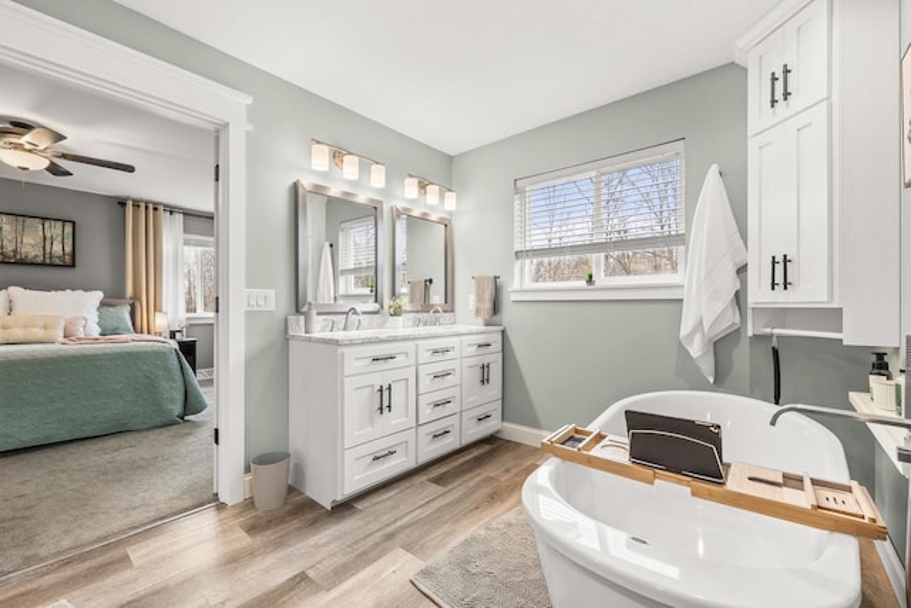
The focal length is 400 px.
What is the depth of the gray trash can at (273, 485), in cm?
217.2
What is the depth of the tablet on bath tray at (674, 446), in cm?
122.9
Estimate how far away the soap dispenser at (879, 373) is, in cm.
158.2
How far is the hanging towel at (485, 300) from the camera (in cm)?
337.3
